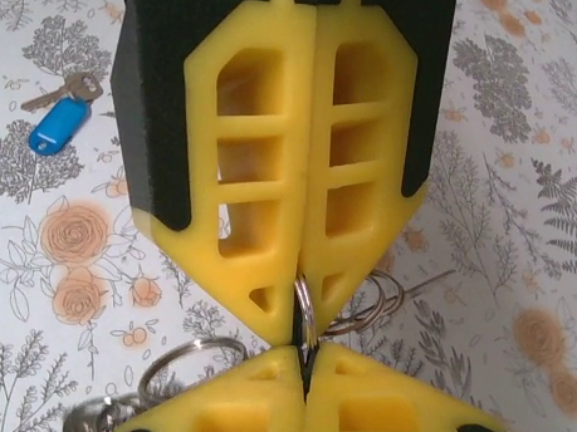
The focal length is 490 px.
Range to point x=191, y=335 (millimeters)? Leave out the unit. 307
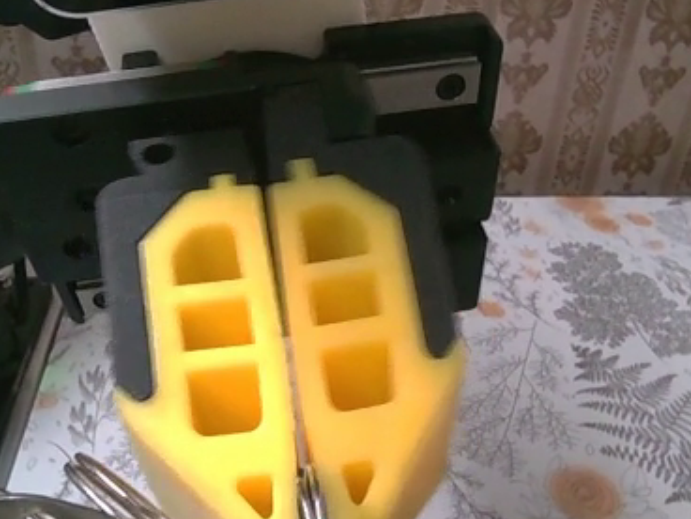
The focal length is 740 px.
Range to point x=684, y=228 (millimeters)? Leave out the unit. 680
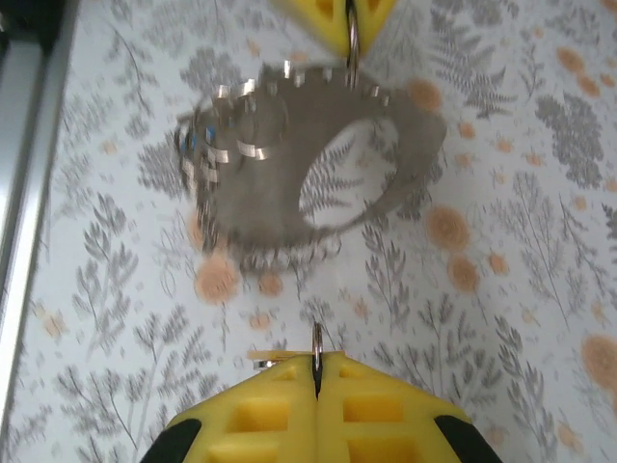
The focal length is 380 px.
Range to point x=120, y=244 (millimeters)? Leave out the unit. 258
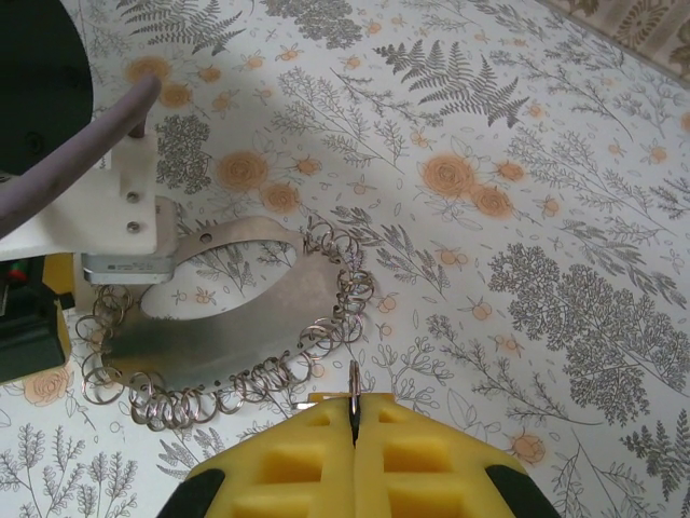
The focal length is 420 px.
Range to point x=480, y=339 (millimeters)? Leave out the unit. 297
